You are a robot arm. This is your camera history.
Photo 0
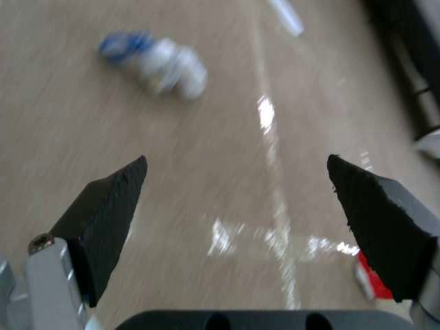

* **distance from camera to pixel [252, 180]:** 19.4 inches.
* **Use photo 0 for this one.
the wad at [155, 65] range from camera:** 14.8 inches.
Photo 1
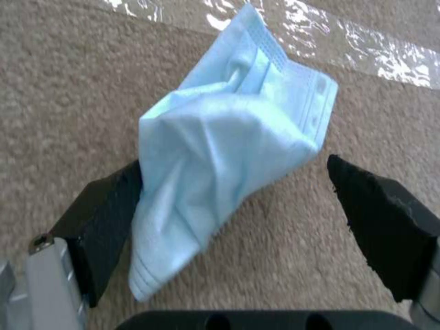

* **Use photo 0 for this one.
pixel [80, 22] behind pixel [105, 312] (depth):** 4.1 inches.
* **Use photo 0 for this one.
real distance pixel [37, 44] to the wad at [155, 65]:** 6.4 inches.
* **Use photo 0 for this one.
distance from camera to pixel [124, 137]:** 13.7 inches.
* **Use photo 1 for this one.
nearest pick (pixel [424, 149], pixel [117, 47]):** Pixel [117, 47].
